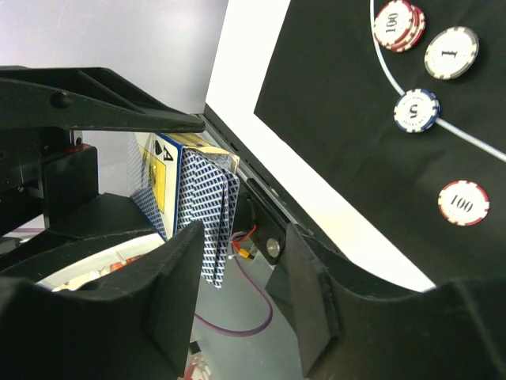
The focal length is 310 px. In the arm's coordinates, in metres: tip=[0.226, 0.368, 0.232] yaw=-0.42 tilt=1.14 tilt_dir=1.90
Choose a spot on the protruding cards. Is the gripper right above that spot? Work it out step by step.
Protruding cards: pixel (209, 213)
Going straight down, the gripper lands at: (244, 227)
Gap right in the image ~ -0.012 m
Gap up in the image ~ 0.005 m
Image right, in the arm's axes = (cos(yaw), sin(yaw)) = (cos(-0.42), sin(-0.42)) = (0.913, -0.408)
Image up, in the arm's axes = (-sin(yaw), cos(yaw)) = (0.408, 0.913)
Move = gap right * image right + gap up * image up = -0.012 * (0.913, -0.408) + 0.005 * (0.408, 0.913) = (-0.009, 0.009) m
Target = tip + move = (0.226, 0.368) + (-0.009, 0.009) = (0.217, 0.377) m
Distance to move = sqrt((-0.009)**2 + 0.009**2) = 0.013 m
Lined up (within 0.02 m)? 0.013 < 0.02, so yes
